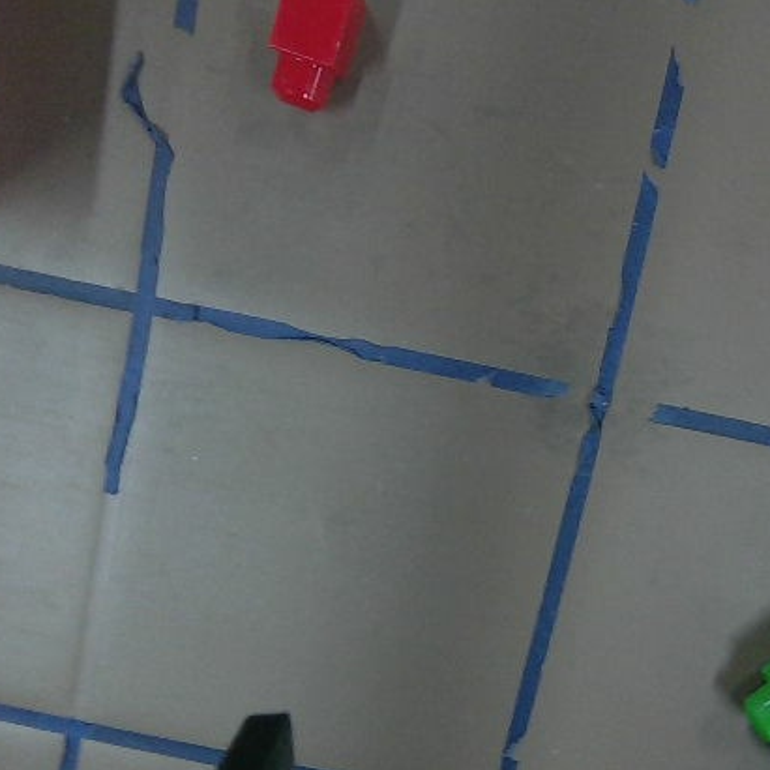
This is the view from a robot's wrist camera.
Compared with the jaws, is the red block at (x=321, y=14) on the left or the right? left
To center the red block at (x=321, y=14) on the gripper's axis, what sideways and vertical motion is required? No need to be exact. left by 9 cm, up by 21 cm
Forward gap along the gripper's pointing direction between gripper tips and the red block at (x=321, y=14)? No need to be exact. around 25 cm
